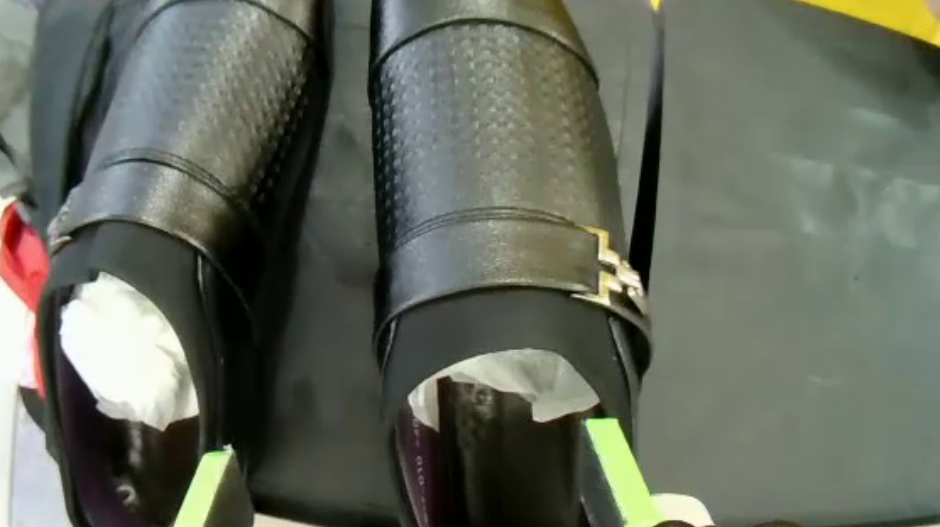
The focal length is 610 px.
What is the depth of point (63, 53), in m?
0.555
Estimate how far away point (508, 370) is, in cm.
16.3
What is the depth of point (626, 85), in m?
0.232
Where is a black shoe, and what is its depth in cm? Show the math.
Position in the image: (497, 195)
Opposite edges: (381, 274), (626, 268)
Apparent size = sqrt((626 - 381)**2 + (274 - 268)**2) = 245 px
Actual size ~ 7.1 cm
Distance from the camera = focal length * actual size / apparent size = 610 * 7.1 / 245 = 17.7 cm
